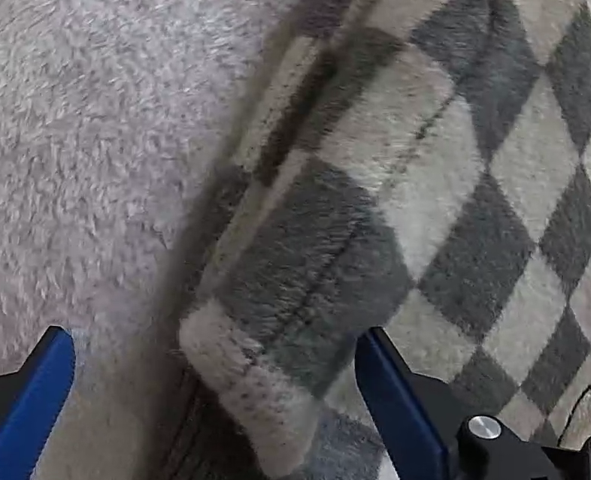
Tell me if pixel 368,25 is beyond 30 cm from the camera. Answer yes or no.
No.
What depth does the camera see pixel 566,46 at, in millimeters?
Approximately 166 mm.
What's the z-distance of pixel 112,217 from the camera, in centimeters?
Approximately 13.0 cm.
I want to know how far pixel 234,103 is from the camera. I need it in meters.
Approximately 0.144 m.
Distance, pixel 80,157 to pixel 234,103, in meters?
Approximately 0.052 m.
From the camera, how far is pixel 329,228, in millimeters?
Approximately 120 mm.
